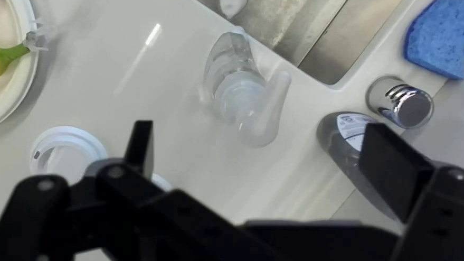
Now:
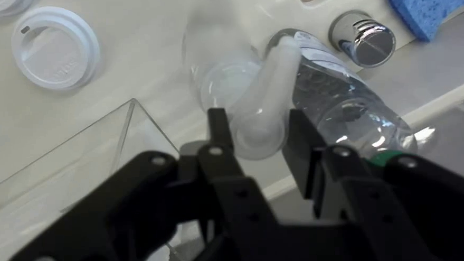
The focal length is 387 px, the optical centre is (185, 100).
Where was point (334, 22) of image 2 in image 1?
[368, 92]
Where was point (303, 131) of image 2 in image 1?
on the gripper
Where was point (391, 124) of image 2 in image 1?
hidden
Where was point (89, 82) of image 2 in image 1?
hidden
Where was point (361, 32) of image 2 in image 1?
[397, 100]
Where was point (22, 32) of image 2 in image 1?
hidden
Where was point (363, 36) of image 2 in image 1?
[400, 103]
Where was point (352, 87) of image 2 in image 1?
hidden
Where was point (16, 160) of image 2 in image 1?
out of view
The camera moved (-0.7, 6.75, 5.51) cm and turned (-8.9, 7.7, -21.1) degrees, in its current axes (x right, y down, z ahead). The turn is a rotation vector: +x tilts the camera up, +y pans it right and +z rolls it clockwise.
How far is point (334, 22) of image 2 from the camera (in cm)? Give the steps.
Match in image 1: (368, 92)
Lens distortion: small
With the camera's turn undone = (368, 92) rotated by (8.9, -7.7, 21.1) degrees = (311, 89)
Shift in y = 89 - 22 = 67 px
Pixels from centre = 89 - 100 = -11 px
Depth = (focal length · move down - pixels from centre · move ahead) / shift = (387 · 6.75 - (-11) · 5.51) / 67 = (2612.25 - (-60.61)) / 67 = 2672.86 / 67 = 39.9 cm
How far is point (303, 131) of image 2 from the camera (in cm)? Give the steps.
Match in image 1: it moves with the camera, so can't triangulate
Depth ≈ 15.0 cm
